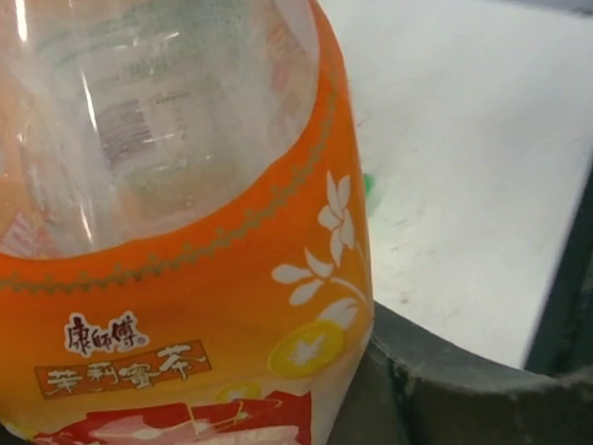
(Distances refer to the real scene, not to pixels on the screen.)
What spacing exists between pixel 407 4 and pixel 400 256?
1.213 ft

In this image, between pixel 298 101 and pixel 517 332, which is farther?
pixel 517 332

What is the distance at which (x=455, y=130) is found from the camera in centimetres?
57.4

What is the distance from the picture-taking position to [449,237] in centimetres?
50.6

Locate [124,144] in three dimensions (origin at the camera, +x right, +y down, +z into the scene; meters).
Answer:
(-0.021, -0.010, 0.064)

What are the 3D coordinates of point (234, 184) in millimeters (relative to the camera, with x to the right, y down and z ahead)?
(-8, -5, 63)

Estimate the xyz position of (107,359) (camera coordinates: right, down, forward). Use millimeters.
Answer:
(-23, 17, 63)

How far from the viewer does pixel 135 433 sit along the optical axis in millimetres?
74

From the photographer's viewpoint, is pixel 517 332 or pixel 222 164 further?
pixel 517 332

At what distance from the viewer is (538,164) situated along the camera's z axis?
21.47 inches

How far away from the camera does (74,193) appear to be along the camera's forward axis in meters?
0.06

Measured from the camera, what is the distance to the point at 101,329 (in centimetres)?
6.1

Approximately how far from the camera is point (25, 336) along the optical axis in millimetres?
61

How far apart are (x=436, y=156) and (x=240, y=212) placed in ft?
1.70

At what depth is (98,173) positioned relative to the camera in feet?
0.20

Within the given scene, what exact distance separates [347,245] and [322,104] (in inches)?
0.75

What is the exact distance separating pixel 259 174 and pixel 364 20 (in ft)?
2.21

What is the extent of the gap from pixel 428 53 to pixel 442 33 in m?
0.04

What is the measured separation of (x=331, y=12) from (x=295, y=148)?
2.237 feet

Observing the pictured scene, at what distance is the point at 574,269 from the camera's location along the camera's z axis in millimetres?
484

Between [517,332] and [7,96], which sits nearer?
[7,96]
